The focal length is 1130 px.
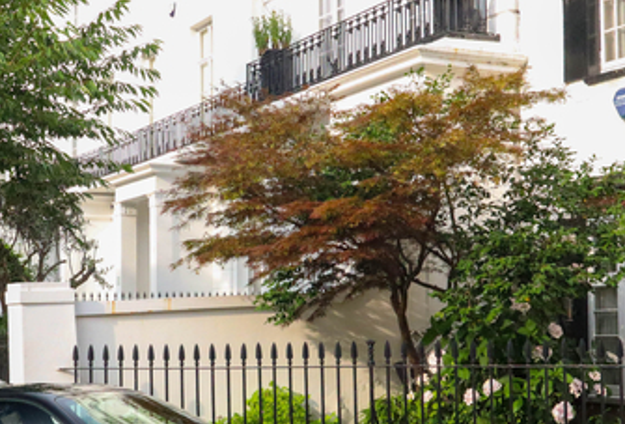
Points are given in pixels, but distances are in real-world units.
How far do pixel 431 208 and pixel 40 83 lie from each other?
16.3 feet

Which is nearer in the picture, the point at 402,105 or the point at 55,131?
the point at 402,105

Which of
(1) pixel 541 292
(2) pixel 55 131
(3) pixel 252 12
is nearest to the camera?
(1) pixel 541 292

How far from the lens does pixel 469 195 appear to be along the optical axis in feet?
40.1

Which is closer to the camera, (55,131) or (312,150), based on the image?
(312,150)

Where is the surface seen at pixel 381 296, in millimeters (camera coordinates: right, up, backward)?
(864, -1057, -14278)

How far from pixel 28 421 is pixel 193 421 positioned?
1071mm

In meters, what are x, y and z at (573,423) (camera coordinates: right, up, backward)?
(2.64, -2.14, -11.59)

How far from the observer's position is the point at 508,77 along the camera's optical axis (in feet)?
39.2

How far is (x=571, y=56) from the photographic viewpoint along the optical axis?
13761mm

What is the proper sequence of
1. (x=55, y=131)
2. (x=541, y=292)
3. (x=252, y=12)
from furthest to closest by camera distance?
1. (x=252, y=12)
2. (x=55, y=131)
3. (x=541, y=292)

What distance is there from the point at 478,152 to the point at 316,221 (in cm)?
178

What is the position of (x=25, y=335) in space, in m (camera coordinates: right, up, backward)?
(-2.97, -1.27, -11.47)

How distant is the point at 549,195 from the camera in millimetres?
11882

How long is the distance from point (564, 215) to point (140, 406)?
6527mm

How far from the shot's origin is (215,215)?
1253 centimetres

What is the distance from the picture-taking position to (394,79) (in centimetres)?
1439

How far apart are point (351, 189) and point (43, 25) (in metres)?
4.62

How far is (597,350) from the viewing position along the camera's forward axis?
13220mm

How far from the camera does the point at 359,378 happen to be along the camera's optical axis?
46.0 ft

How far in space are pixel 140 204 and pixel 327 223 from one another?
12068 mm

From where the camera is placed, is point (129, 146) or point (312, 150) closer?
point (312, 150)

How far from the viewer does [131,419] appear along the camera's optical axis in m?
6.55
